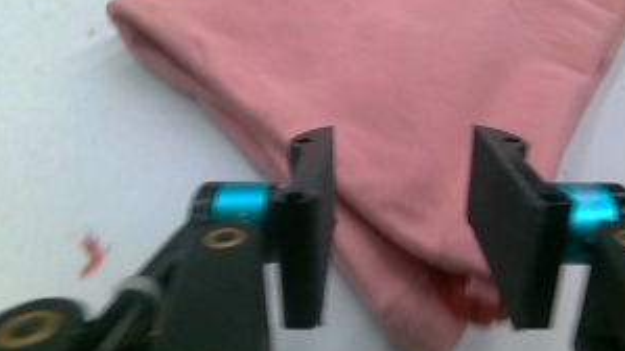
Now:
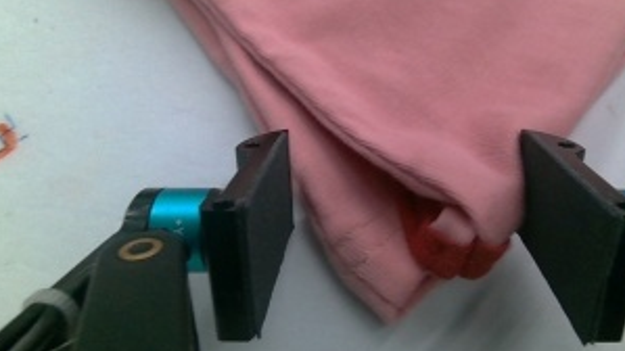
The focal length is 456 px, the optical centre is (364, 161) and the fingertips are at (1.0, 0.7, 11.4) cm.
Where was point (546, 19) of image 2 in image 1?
[513, 107]
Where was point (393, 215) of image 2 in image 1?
[425, 280]
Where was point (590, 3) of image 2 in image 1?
[542, 94]
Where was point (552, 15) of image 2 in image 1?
[517, 103]
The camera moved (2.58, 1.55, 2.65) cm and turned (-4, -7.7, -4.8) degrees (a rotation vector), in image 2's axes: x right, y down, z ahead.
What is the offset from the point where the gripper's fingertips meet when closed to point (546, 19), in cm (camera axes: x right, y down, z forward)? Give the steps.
Same point in image 1: (513, 107)
Lens distortion: small
Corrected for the turn = (513, 107) rotated by (4, 7.7, 4.8) degrees = (592, 87)
Disparity in y = 87 - 19 = 68 px
Pixels from centre = 87 - 161 = -74 px
Depth = (focal length * move down - pixels from centre * move ahead) / disparity = (456 * 1.55 - (-74) * 2.65) / 68 = (706.8 - (-196.1)) / 68 = 902.9 / 68 = 13.3 cm
Right of the camera = (x - centre x) * depth / focal length = (546 - 364) * 13.3 / 456 = 5.3 cm
Down from the camera = (y - centre y) * depth / focal length = (19 - 161) * 13.3 / 456 = -4.1 cm
Offset = (right, down, depth) - fingertips = (5.3, -4.1, 13.3) - (1.0, 0.7, 11.4) = (4.3, -4.8, 1.9) cm
Between the fingers? no
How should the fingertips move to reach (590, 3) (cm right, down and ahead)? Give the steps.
Same point in image 1: (542, 94)
Lens distortion: small
Corrected for the turn = (542, 94) rotated by (4, 7.7, 4.8) degrees = (627, 75)
Disparity in y = 75 - 3 = 72 px
Pixels from centre = 75 - 161 = -86 px
Depth = (focal length * move down - pixels from centre * move ahead) / disparity = (456 * 1.55 - (-86) * 2.65) / 72 = (706.8 - (-227.9)) / 72 = 934.7 / 72 = 13.0 cm
Right of the camera = (x - centre x) * depth / focal length = (590 - 364) * 13.0 / 456 = 6.4 cm
Down from the camera = (y - centre y) * depth / focal length = (3 - 161) * 13.0 / 456 = -4.5 cm
Offset = (right, down, depth) - fingertips = (6.4, -4.5, 13.0) - (1.0, 0.7, 11.4) = (5.4, -5.2, 1.6) cm
Between the fingers? no
